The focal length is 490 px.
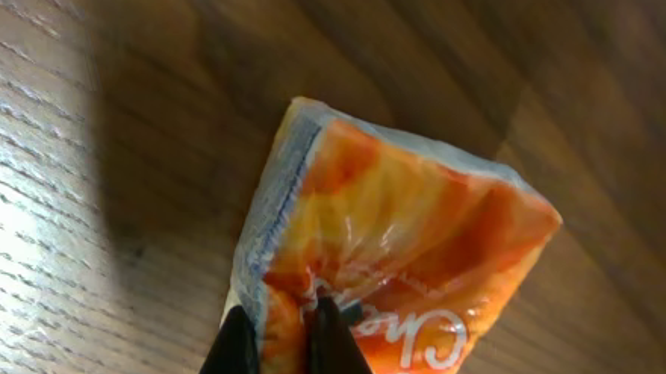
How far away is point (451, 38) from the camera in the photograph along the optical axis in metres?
0.105

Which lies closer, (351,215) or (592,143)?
(351,215)

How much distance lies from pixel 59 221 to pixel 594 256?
0.137m

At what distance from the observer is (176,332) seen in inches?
4.20

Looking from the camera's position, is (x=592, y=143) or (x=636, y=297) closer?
(x=592, y=143)

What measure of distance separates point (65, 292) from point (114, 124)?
0.120 ft

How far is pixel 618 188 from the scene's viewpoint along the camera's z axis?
5.47 inches

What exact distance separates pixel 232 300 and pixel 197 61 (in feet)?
0.159

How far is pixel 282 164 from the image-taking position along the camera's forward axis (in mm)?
94

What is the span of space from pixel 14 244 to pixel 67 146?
22 millimetres

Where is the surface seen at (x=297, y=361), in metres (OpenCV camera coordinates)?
(-0.006, 0.029, 0.084)

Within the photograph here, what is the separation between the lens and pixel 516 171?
0.404ft

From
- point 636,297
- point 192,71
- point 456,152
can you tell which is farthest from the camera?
point 636,297

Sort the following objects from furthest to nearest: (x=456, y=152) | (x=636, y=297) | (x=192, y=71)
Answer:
(x=636, y=297), (x=456, y=152), (x=192, y=71)

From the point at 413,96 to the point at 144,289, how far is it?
0.231 ft

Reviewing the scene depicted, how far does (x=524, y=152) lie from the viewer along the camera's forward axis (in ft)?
0.404

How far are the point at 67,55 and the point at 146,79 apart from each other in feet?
0.045

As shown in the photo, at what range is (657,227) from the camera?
15.0cm

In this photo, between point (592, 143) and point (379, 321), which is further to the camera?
point (592, 143)

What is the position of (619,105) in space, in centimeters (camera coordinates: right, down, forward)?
(7.0, -2.0, 12.8)

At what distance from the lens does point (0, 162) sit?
0.267 ft

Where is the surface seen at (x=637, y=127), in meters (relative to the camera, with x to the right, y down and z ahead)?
(0.077, -0.015, 0.133)

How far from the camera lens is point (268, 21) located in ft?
0.296
